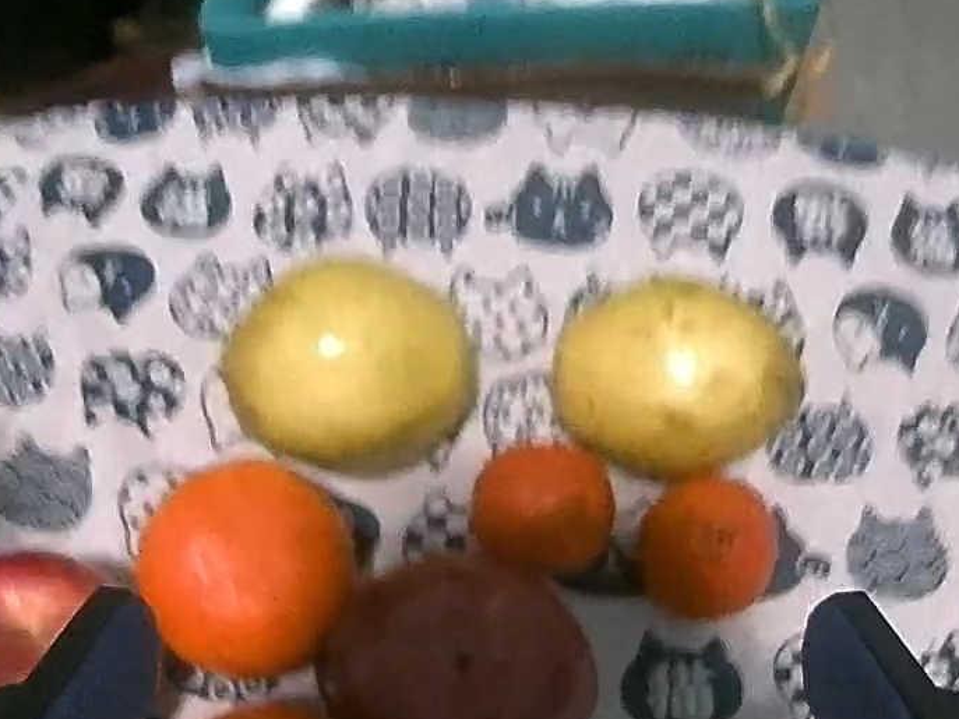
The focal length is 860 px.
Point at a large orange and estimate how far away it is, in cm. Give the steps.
Position in the image: (247, 568)
Edge pixels: (152, 514), (332, 621)
Apparent span = √((332 − 152)² + (621 − 514)²) = 209 px
Real span ≈ 6.0 cm
Distance = focal length × real span ÷ apparent span = 860 × 6.0 ÷ 209 = 24.7 cm
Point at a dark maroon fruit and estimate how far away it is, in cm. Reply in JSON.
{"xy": [458, 693], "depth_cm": 21.0}
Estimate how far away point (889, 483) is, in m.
0.289
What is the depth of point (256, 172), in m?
0.343
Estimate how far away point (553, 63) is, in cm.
45.5
